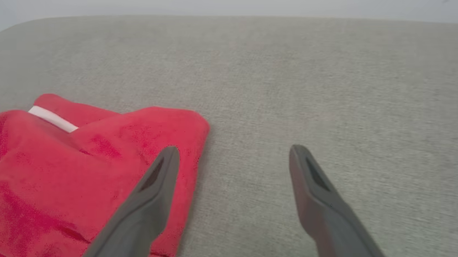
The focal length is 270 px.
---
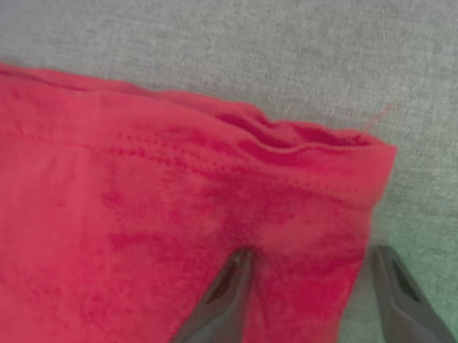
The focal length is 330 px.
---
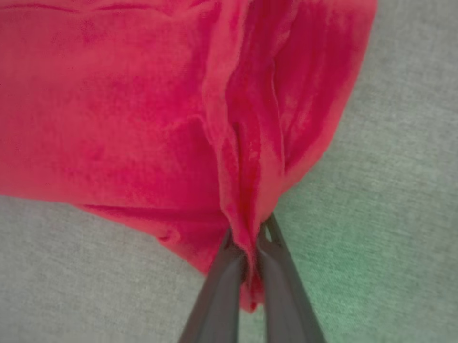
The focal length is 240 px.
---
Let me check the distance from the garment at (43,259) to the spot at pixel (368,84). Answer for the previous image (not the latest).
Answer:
12.7 centimetres
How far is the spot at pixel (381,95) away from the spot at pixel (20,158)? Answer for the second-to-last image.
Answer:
12.6 centimetres
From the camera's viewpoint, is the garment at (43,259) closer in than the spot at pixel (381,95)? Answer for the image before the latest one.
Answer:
no
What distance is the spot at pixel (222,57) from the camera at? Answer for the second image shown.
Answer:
12.8 centimetres
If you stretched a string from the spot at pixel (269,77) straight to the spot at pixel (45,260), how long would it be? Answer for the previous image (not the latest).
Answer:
10.0 centimetres
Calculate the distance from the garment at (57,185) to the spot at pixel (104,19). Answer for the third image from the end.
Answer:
41.2 centimetres
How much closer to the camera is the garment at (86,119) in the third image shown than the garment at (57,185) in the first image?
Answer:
7.8 centimetres
